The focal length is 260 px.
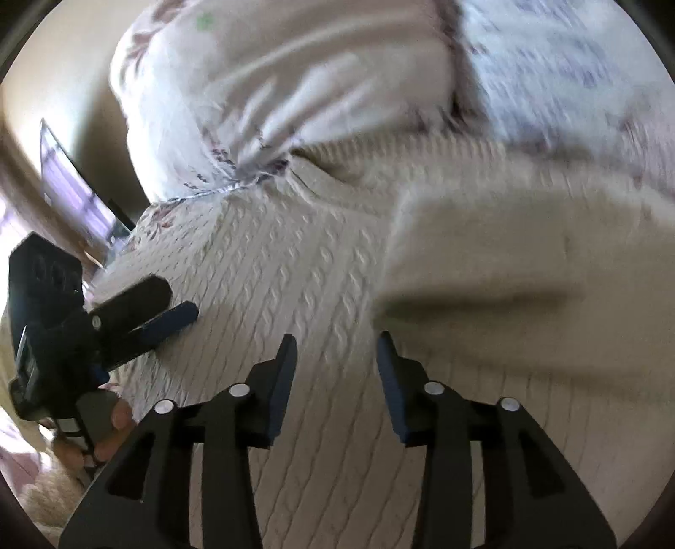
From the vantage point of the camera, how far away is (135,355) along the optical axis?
16.3cm

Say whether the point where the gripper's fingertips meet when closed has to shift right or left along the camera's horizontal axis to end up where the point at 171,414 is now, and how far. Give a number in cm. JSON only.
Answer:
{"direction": "left", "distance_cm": 5.3}

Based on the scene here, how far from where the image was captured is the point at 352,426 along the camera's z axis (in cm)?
11.4

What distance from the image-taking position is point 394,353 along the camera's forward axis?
101 mm

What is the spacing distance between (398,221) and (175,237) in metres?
0.30

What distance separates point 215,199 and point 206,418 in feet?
1.09

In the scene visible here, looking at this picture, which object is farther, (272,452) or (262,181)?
(262,181)

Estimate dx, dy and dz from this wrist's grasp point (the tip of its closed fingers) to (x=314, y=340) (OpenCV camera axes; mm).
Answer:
(-14, 2, 20)

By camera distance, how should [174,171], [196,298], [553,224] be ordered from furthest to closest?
[174,171], [196,298], [553,224]

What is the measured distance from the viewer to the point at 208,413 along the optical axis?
0.212ft

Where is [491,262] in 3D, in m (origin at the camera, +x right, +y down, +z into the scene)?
(0.090, -0.007, 0.132)

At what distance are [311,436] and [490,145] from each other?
23.8 cm

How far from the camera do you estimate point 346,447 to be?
0.11m

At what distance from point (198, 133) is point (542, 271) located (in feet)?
1.09

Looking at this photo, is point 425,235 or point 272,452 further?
point 425,235

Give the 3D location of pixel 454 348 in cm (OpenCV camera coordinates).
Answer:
(6.0, 3.7, 11.9)

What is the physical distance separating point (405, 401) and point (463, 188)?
164 millimetres

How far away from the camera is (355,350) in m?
0.14

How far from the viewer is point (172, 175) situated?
0.29m

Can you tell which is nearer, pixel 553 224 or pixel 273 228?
pixel 553 224

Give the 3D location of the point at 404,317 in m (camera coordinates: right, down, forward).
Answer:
(0.037, 0.023, 0.139)

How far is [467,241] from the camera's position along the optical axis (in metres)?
0.15

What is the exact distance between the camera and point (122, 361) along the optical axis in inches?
6.06

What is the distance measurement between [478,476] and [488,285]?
100 millimetres

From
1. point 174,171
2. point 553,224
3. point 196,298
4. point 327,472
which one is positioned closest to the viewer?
point 327,472

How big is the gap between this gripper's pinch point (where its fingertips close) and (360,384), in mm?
23

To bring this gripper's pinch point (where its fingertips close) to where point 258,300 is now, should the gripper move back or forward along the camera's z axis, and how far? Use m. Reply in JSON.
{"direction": "forward", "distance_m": 0.053}
